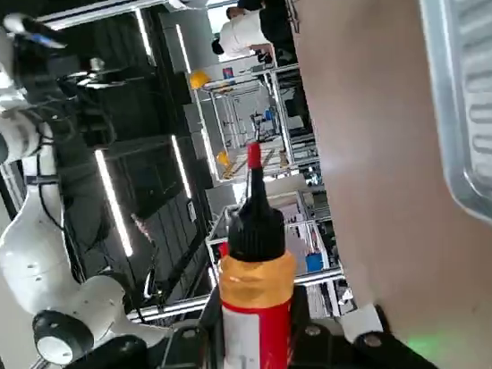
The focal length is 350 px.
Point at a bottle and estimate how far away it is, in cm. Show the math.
Pixel: (257, 269)
Opposite edges: (221, 264), (295, 270)
Apparent size = √((295 - 221)² + (270 - 264)²) = 74 px
Actual size ≈ 2.7 cm
Distance = focal length × actual size / apparent size = 350 × 2.7 / 74 = 12.8 cm
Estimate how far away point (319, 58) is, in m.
0.789
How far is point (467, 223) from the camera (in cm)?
28.1
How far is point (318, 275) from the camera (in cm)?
141.6
